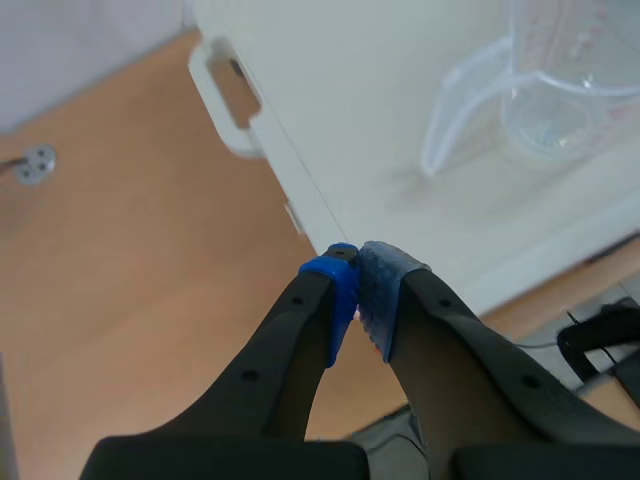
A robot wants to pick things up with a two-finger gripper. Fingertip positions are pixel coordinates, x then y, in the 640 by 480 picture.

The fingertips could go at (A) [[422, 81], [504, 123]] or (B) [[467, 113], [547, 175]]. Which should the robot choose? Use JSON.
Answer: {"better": "A", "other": "finger_hits_object"}

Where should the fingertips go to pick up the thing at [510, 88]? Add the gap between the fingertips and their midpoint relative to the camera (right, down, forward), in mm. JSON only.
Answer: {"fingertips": [[435, 88], [497, 113]], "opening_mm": 45, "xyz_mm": [97, -101, 267]}

